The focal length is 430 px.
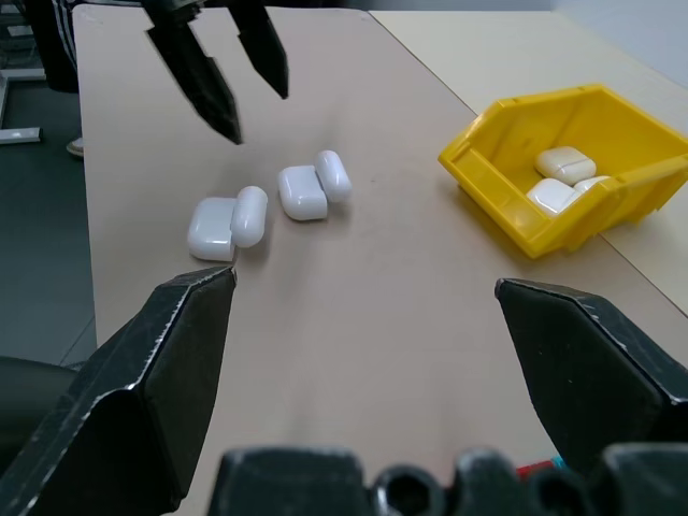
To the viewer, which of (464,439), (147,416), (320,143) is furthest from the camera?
(320,143)

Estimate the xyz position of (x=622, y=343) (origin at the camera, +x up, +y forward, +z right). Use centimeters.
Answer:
(-1.3, 6.4, 4.3)

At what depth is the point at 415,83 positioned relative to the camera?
494 mm

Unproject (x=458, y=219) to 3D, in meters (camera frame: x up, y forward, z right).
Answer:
(0.030, 0.334, 0.094)

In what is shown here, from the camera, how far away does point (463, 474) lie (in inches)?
2.14

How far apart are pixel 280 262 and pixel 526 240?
0.17 m

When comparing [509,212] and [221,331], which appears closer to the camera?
[221,331]

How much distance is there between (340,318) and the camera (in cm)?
26.0

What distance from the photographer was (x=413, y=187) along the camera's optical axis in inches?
13.94

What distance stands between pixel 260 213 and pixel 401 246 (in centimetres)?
10.4

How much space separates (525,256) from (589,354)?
264mm

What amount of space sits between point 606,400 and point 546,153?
365 millimetres

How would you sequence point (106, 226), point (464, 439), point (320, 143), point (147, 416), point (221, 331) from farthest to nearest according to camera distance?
point (320, 143) > point (106, 226) > point (464, 439) > point (221, 331) > point (147, 416)

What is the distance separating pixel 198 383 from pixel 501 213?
269 mm

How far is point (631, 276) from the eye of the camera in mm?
314

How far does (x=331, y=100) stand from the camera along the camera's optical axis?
43.5cm

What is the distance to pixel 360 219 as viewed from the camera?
0.32m

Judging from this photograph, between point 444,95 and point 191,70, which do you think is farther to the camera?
point 444,95

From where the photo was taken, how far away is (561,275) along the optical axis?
305 mm

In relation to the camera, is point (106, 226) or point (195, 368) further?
point (106, 226)

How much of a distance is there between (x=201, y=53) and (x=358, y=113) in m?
0.22

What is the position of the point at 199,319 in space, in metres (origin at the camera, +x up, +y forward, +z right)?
(-0.011, 0.074, -0.025)

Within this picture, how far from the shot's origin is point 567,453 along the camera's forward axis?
7.4cm
